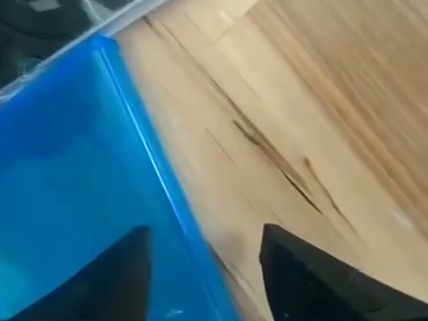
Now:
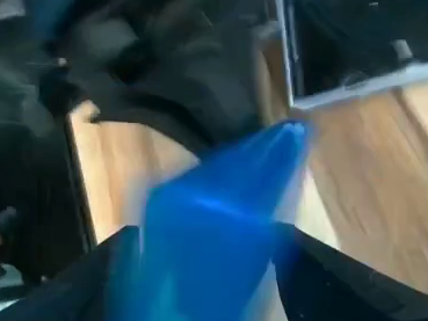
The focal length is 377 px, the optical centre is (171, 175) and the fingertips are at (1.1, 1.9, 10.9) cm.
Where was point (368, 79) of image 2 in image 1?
[41, 61]
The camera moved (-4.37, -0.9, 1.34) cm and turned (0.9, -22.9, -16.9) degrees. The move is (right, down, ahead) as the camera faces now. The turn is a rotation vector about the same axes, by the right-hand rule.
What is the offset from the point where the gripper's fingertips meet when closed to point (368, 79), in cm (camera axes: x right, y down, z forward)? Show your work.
In image 1: (41, 61)
Lens distortion: small
Corrected for the turn = (41, 61) rotated by (-0.9, 22.9, 16.9) degrees = (231, 62)
Parallax in x = 231 − 368 = -137 px
Pixels from centre = 231 − 171 = 60 px
Depth = (focal length × move right − pixels from centre × move ahead) ÷ parallax = (377 × (-4.37) − 60 × 1.34) ÷ (-137) = (-1647.49 − 80.4) ÷ (-137) = -1727.89 ÷ (-137) = 12.6 cm
Right of the camera = (x − centre x) × depth ÷ focal length = (368 − 171) × 12.6 ÷ 377 = 6.6 cm
Down from the camera = (y − centre y) × depth ÷ focal length = (79 − 175) × 12.6 ÷ 377 = -3.2 cm
From the fingertips = (right, down, depth) − fingertips = (6.6, -3.2, 12.6) − (1.1, 1.9, 10.9) = (5.5, -5.1, 1.7) cm
Would closing now pinch that exact spot? no
